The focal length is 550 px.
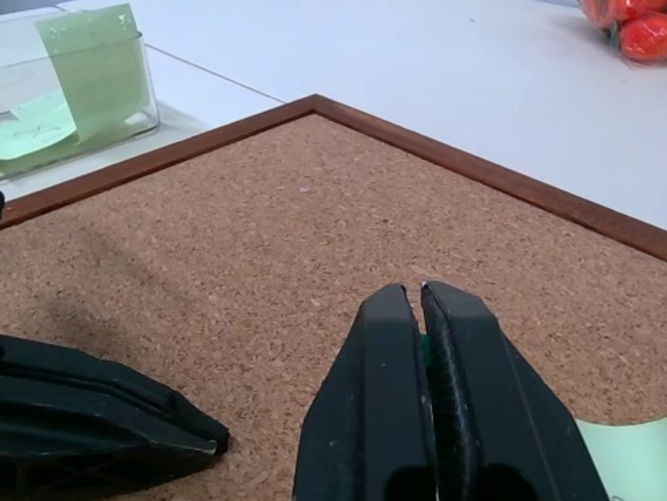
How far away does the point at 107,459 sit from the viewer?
0.123 m

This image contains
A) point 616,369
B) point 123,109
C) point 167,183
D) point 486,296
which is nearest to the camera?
point 616,369

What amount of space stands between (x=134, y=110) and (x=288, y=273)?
0.187 metres

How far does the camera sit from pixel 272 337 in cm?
17.4

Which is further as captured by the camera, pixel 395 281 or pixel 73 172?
pixel 73 172

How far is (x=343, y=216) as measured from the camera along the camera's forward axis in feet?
0.757

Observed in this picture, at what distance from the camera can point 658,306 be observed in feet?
0.585

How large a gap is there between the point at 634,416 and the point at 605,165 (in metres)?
0.170

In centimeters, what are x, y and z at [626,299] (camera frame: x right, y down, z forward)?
(10.2, 1.7, 18.2)

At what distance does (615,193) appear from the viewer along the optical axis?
25.3 cm

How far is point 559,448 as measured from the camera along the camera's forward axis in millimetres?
61

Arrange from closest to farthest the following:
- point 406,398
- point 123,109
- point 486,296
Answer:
1. point 406,398
2. point 486,296
3. point 123,109

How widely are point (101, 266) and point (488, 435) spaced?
0.182 m

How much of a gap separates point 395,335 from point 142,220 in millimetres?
184

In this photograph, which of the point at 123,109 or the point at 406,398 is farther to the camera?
the point at 123,109

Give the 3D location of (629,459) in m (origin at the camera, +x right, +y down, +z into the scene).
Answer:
(0.076, 0.053, 0.133)

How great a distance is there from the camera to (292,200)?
0.243 metres

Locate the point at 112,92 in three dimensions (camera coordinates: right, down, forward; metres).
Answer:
(-0.127, -0.090, 0.314)

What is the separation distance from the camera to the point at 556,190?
237 millimetres

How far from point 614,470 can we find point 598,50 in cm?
40.6

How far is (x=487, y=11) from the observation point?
21.65 inches

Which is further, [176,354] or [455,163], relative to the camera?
[455,163]

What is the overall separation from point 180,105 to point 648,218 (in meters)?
0.291
